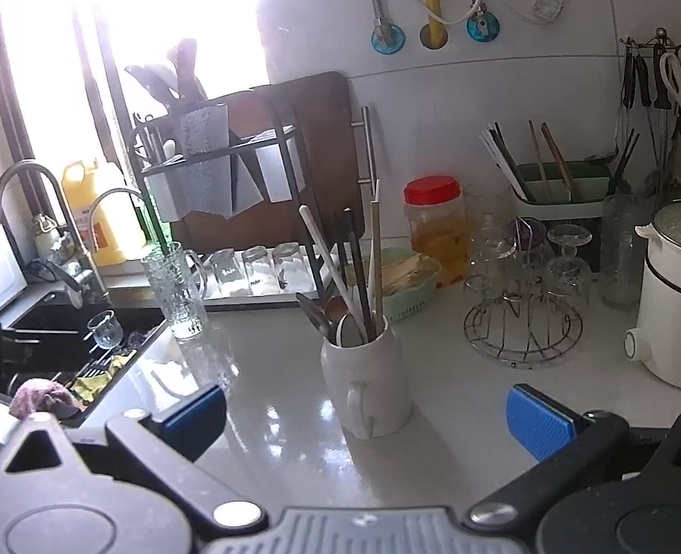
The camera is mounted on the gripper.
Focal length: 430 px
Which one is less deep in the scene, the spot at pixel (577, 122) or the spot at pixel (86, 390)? The spot at pixel (577, 122)
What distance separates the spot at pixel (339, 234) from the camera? Around 29.6in
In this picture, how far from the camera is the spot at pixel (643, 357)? Around 16.6in
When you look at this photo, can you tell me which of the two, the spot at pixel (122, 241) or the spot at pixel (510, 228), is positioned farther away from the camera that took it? The spot at pixel (122, 241)
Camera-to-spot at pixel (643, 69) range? Around 19.1in
